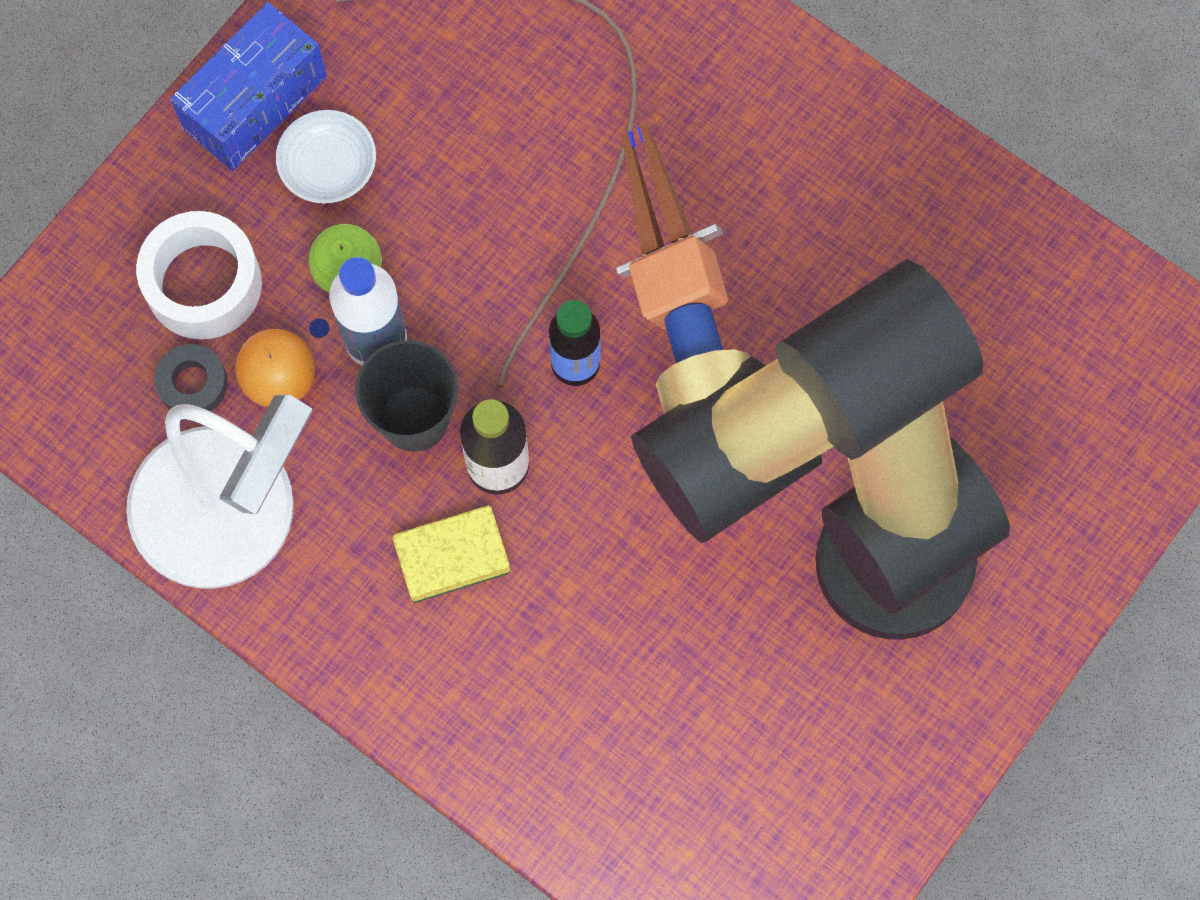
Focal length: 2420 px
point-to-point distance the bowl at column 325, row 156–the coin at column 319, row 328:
0.17 m
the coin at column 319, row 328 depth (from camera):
2.20 m
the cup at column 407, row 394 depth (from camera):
2.18 m
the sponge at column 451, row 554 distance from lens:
2.11 m
